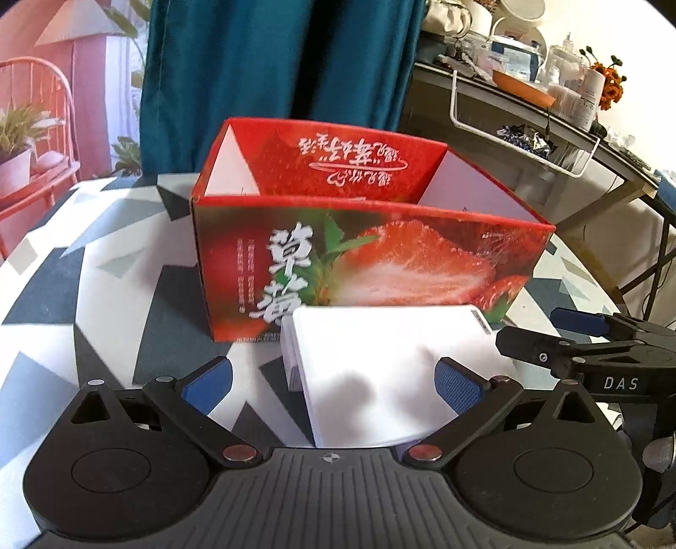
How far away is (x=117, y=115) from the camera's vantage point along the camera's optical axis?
651mm

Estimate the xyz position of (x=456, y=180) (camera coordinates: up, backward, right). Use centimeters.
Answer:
(13.8, -37.9, 16.3)

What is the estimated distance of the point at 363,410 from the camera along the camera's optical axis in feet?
0.57

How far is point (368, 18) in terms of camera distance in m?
0.36

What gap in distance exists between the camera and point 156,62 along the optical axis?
1.047ft

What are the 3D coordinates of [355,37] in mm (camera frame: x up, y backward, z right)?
(390, -384, 36)

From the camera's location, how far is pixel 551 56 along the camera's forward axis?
0.62 m

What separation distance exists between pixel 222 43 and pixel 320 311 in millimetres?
408

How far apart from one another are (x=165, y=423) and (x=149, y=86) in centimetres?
49.2

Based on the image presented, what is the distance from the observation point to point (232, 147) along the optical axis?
30.8 cm

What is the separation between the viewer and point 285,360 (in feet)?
0.75

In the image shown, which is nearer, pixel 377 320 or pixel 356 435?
pixel 356 435

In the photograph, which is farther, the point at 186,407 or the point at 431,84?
the point at 431,84

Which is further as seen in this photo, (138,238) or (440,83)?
(440,83)

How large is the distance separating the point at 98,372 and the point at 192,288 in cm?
12.4

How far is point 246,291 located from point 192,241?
17.5 centimetres

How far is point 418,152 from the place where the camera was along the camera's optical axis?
39.7 centimetres
